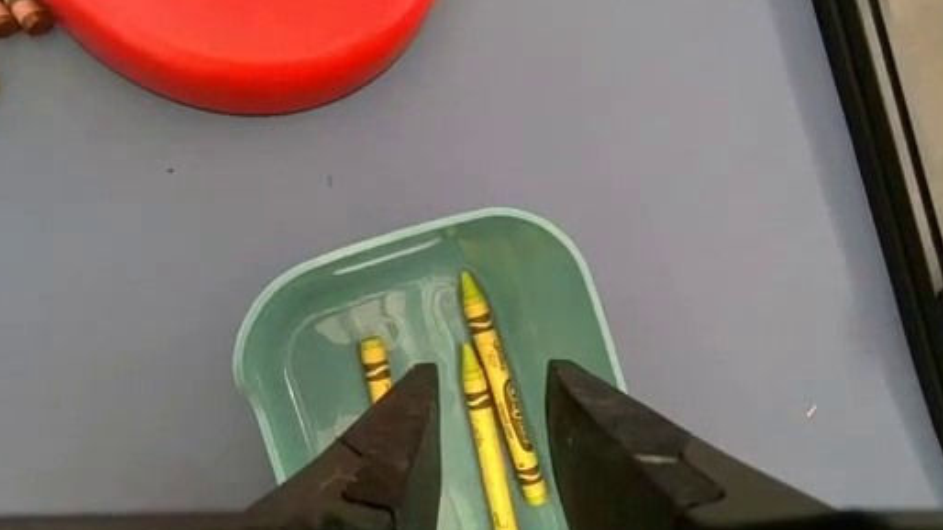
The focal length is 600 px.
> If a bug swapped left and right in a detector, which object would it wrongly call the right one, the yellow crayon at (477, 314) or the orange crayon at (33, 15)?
the orange crayon
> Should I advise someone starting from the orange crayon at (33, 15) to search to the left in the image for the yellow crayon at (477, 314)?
no
